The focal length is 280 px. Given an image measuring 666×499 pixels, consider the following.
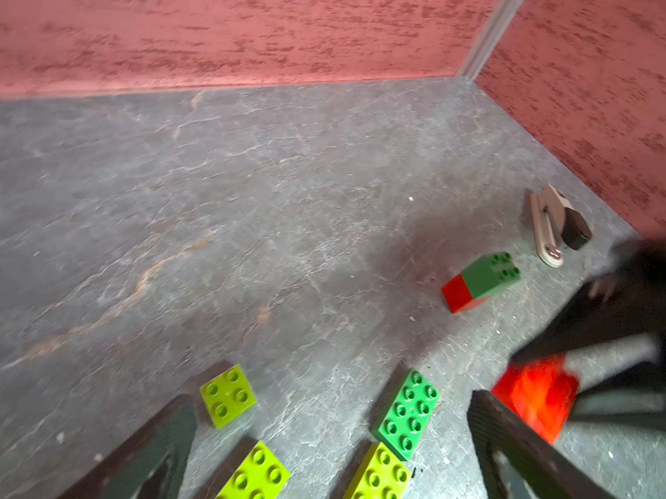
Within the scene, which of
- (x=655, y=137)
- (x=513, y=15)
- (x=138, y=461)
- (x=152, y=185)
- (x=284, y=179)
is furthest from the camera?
(x=513, y=15)

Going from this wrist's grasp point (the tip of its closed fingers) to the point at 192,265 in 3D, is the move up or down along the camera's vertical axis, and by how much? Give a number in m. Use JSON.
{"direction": "up", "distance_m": 0.035}

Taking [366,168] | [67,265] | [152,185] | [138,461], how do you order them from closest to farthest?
[138,461]
[67,265]
[152,185]
[366,168]

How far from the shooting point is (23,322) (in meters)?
0.220

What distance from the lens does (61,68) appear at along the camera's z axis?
0.350m

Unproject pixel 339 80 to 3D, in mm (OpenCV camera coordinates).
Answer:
(12, -329, 579)

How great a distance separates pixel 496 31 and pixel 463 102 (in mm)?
205

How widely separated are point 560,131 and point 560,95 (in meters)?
0.073

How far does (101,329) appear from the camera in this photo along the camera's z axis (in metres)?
0.231

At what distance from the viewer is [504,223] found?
0.454 m

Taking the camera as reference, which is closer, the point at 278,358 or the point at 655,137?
the point at 278,358

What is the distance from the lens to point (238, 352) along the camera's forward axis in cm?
25.0

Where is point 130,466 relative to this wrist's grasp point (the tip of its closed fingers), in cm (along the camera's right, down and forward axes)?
(-4.7, -0.2, -3.0)

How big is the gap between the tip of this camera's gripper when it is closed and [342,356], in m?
0.183

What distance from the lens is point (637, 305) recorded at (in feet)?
0.462

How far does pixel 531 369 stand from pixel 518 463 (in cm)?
12.3

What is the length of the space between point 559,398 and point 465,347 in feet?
0.502

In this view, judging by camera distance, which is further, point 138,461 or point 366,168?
point 366,168

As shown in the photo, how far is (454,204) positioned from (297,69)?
363mm

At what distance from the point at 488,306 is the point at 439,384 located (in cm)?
12.8

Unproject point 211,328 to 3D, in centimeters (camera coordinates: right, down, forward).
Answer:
(-11.0, 6.7, 25.4)

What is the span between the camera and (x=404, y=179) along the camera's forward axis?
1.452 ft

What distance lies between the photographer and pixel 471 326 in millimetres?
332

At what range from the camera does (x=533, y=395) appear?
0.162 meters

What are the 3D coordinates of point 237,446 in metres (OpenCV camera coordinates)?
(-0.073, 0.142, 0.216)

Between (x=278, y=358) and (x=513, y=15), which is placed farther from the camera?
(x=513, y=15)

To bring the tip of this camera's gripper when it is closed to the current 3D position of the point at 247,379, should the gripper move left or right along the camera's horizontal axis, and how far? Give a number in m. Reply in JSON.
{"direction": "left", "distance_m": 0.073}
